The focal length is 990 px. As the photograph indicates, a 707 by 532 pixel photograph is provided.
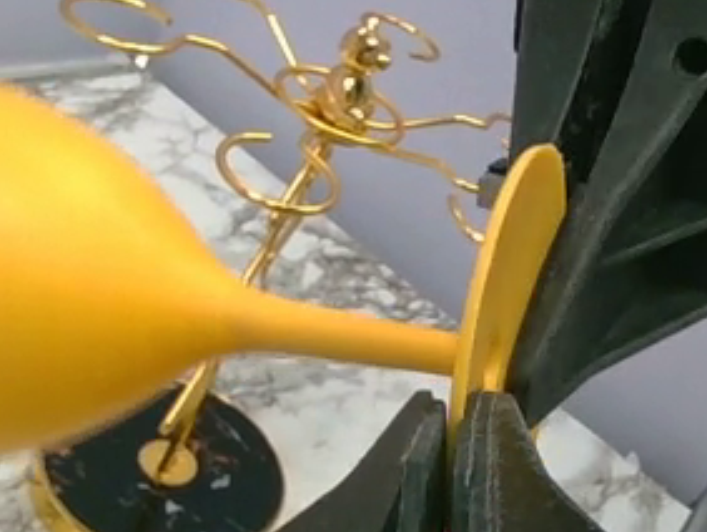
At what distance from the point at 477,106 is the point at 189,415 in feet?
1.391

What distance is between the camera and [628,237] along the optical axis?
0.640 feet

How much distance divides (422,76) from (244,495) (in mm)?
457

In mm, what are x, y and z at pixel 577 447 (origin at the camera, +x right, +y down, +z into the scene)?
(200, 162, 855)

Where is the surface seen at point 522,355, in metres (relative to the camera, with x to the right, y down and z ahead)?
(0.030, 0.016, 0.172)

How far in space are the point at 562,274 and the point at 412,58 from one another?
29.97 inches

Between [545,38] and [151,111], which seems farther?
[151,111]

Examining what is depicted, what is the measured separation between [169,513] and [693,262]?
45.4cm

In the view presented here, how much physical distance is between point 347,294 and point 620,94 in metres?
0.700

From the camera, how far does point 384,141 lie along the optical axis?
471 mm

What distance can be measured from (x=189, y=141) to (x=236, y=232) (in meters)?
0.138

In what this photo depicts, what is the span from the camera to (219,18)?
1.052 meters

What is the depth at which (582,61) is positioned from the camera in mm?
199

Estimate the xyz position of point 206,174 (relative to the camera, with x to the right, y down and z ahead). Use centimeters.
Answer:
(-13.5, -8.6, 96.1)

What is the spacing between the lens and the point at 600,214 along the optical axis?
0.183m

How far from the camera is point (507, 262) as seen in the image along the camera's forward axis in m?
0.159

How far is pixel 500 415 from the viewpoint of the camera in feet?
0.421

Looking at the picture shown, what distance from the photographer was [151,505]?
60.5 centimetres

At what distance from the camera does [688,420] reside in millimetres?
870
